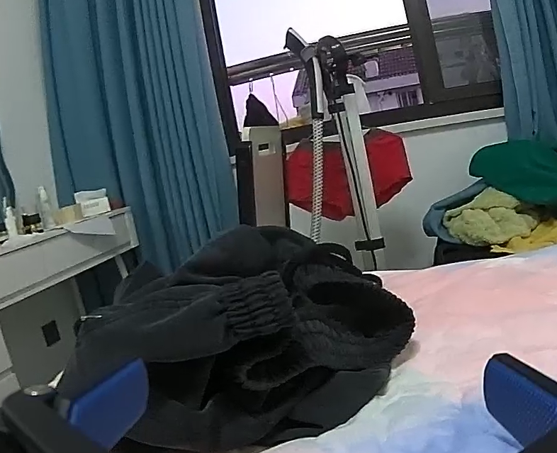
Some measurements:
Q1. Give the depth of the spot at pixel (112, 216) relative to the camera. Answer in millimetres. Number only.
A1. 2065

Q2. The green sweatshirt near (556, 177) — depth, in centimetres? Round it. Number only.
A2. 151

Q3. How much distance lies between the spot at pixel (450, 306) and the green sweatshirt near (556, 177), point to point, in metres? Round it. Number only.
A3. 1.14

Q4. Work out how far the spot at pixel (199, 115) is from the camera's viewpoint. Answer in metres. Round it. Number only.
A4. 2.10

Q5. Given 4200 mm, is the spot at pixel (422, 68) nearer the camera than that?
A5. Yes

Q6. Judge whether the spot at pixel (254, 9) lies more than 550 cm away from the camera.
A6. No

